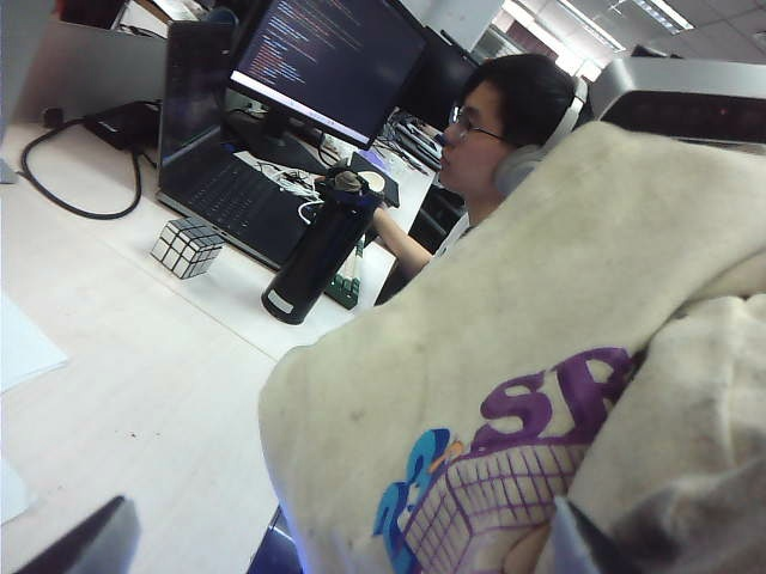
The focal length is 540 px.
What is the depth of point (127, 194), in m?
0.832
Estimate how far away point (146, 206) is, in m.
0.839
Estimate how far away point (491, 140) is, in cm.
90.7
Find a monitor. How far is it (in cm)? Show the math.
Position in the image: (435, 90)
Edge pixels: (416, 116), (452, 44)
Apparent size = sqrt((452 - 416)^2 + (116 - 44)^2) = 80 px
Physical size: about 41.5 cm
Depth = focal length * physical size / apparent size = 540 * 41.5 / 80 = 280.1 cm
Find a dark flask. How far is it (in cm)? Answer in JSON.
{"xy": [344, 218], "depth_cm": 74.7}
